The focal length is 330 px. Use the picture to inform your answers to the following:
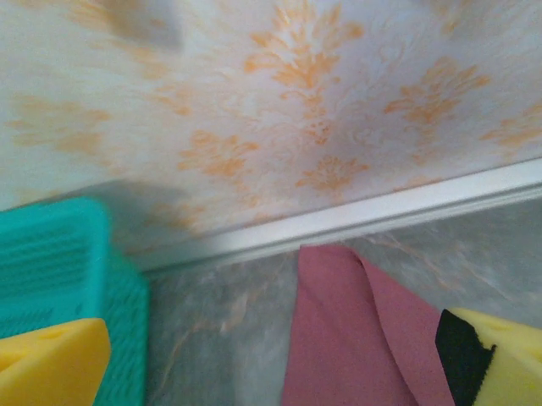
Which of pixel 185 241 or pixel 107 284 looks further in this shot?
pixel 185 241

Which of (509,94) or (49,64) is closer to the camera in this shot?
(49,64)

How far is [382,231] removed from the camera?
0.271m

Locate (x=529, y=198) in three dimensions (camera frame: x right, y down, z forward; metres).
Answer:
(0.199, -0.004, 0.250)

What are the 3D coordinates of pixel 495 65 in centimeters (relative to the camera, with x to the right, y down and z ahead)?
(12.7, -7.7, 18.3)

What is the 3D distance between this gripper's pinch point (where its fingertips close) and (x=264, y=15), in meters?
0.127

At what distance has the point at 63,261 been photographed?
28.3 cm

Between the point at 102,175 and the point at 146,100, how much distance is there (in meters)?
0.082

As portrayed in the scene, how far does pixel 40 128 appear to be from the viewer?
7.32 inches

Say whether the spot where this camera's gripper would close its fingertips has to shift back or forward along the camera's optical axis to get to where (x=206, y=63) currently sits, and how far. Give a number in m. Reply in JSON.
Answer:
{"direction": "forward", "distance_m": 0.068}

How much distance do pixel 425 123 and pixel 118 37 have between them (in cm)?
18.7

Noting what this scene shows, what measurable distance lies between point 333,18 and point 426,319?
20.6 centimetres

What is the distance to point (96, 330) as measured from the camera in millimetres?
89

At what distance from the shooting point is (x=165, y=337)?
11.27 inches

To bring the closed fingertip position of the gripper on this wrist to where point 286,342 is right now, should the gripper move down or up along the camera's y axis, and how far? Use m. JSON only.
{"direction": "down", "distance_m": 0.072}

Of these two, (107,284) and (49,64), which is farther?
(107,284)

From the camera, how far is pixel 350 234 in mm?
278

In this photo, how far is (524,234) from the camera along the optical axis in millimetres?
241

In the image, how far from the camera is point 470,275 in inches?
9.45

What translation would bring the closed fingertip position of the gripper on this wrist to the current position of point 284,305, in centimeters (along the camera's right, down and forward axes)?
(1.3, 4.8, 17.5)

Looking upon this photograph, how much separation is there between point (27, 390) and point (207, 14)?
14.1cm

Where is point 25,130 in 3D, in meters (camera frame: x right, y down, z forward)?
(-0.136, -0.041, 0.187)

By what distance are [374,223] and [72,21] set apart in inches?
9.39

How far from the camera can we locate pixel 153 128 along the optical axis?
0.197m

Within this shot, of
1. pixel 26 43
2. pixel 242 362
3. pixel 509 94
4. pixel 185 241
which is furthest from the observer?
pixel 185 241

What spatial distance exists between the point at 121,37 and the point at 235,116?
71mm

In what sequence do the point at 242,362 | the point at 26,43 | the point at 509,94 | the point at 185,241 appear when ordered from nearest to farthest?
the point at 26,43
the point at 509,94
the point at 242,362
the point at 185,241
